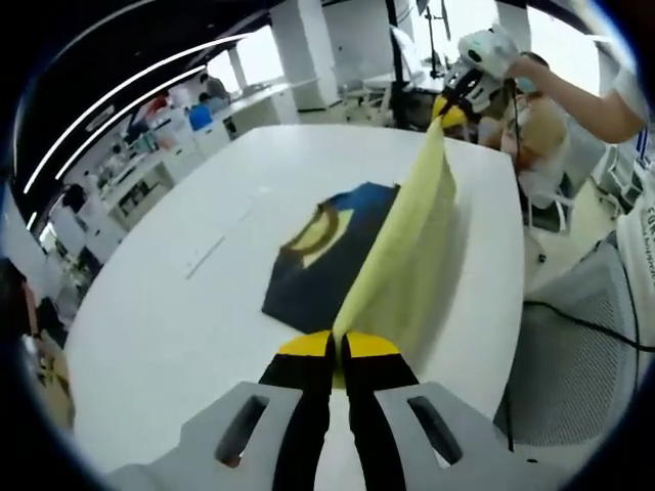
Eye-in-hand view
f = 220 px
Q: I'd like to know how much farther point 217,191 is than point 361,240 from where the camera is. I need it in cm.
A: 23.9 centimeters
Q: Could you tell me how far apart point 255,280 and point 174,116 really are (cm)?
A: 246.6 centimeters
Q: How far is point 255,280 from where the picture was taken (cm)?
A: 34.7 centimeters
Q: Let me know the depth of point 296,159. I need it in cm.
A: 62.5 centimeters
Q: Tell me how far into the scene point 174,116 sits, measured from the camera. I need it in cm.
A: 155.9 centimeters
Q: Estimate the real-world distance between point 361,240 and point 184,128. I need it in cm.
A: 243.6 centimeters
Q: I want the depth gap: how far behind point 270,378 is point 184,128 (cm)?
A: 159.9 centimeters
Q: Tell me the distance between point 270,378 and point 296,159. I need it in cm.
A: 64.1 centimeters
